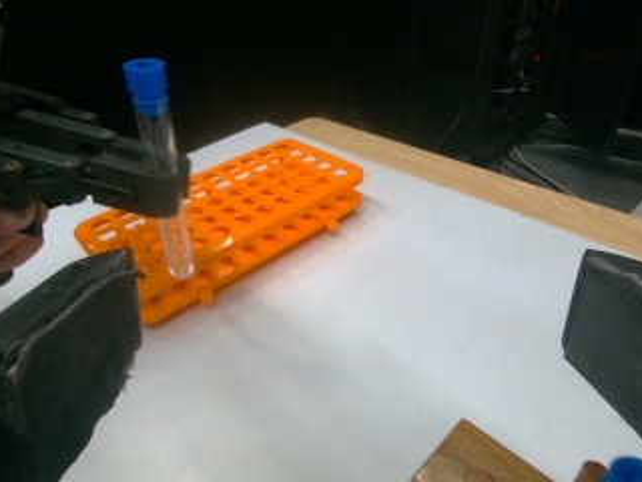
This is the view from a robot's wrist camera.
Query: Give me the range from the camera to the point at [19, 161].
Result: 0.178 metres.
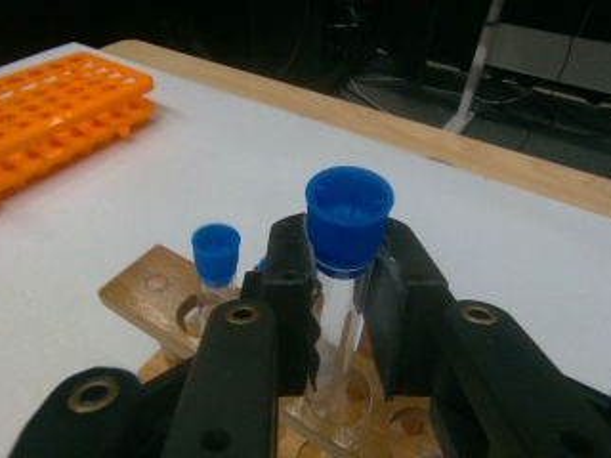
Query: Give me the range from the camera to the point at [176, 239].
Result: 0.314 metres.
